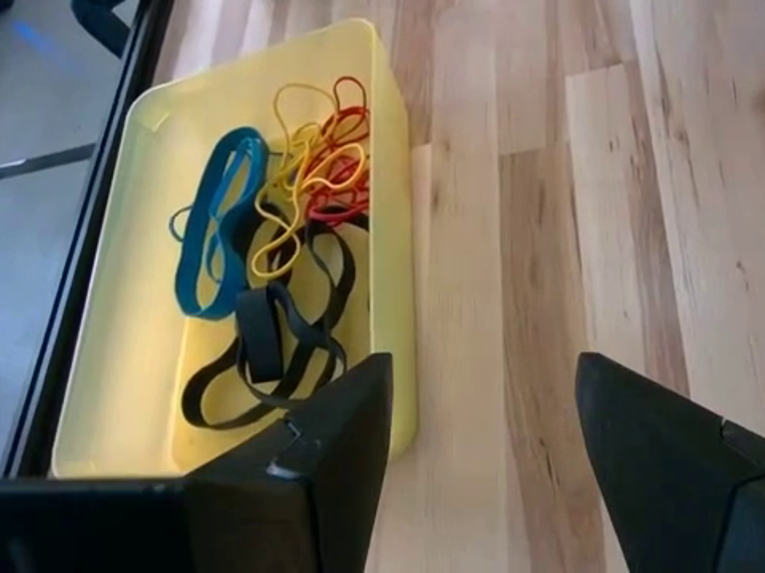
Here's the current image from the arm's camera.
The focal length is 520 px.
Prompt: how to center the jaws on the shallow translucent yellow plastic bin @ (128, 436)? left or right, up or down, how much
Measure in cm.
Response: left: 20.0 cm / down: 13.0 cm

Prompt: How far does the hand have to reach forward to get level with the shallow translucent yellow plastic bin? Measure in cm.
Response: about 15.8 cm

